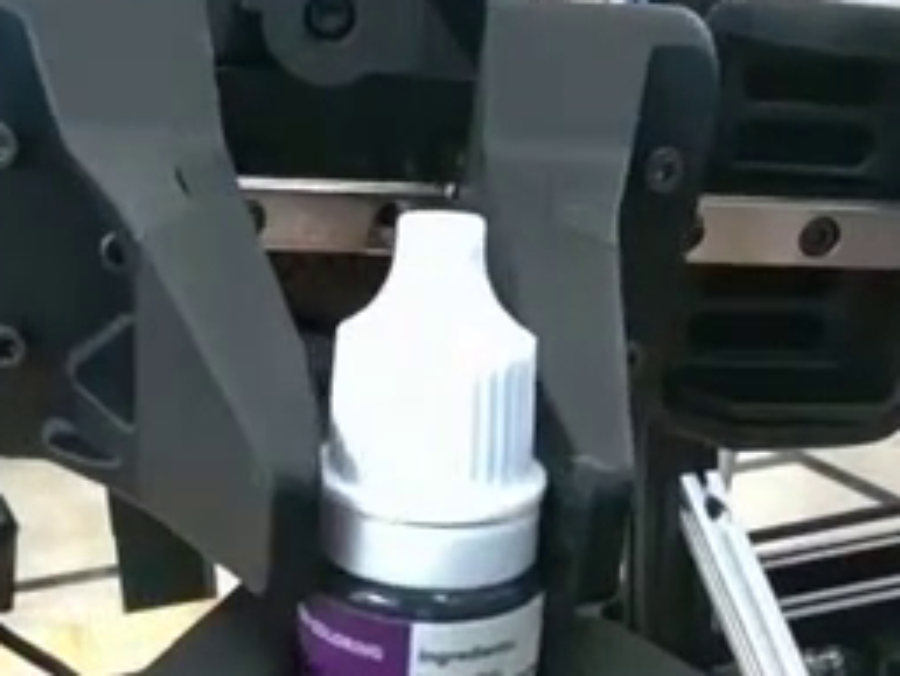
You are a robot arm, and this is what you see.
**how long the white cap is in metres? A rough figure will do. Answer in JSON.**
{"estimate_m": 0.03}

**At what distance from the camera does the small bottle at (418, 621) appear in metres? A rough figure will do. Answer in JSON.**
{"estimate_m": 0.08}

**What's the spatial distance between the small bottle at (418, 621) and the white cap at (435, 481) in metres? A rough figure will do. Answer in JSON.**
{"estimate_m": 0.01}

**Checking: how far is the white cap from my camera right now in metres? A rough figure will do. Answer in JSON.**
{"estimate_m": 0.08}

